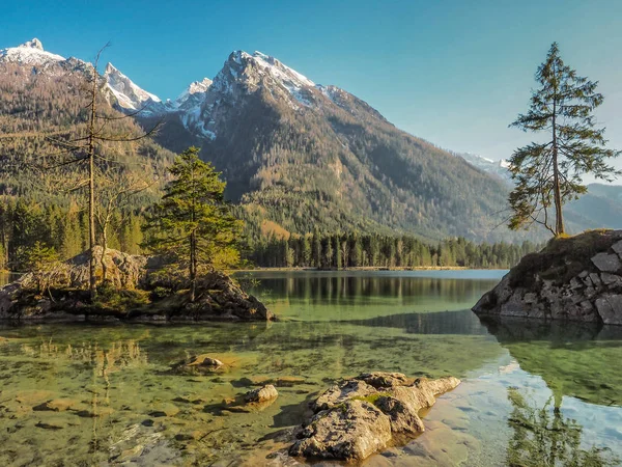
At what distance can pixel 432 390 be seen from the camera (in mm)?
12367

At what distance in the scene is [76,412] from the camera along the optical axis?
10781 millimetres

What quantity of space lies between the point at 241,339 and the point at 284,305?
19.2 metres

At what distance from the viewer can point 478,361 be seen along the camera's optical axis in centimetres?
1742

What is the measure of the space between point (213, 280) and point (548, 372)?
998 inches

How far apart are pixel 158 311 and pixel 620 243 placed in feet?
120

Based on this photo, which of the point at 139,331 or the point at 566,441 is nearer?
the point at 566,441

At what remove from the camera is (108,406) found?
11289 millimetres

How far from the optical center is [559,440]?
9.02 m

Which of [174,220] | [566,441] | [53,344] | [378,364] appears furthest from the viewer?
[174,220]

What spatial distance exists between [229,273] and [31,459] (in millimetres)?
25890

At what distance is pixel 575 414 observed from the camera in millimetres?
10742

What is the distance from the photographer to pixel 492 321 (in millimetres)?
30422

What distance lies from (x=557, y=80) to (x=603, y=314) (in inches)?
834

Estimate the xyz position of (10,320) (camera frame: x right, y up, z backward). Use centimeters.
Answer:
(-2307, -665, -2956)

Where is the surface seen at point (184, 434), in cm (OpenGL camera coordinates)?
(-309, -489, -937)

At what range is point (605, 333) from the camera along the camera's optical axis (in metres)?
24.1

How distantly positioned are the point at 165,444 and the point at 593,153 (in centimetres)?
3970

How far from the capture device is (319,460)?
25.5 ft

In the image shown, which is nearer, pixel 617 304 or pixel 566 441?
pixel 566 441

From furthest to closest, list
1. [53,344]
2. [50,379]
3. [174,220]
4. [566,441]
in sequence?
[174,220], [53,344], [50,379], [566,441]

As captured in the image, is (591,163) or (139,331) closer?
(139,331)

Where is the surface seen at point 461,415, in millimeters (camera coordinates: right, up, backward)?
(4179, -5041, -10656)
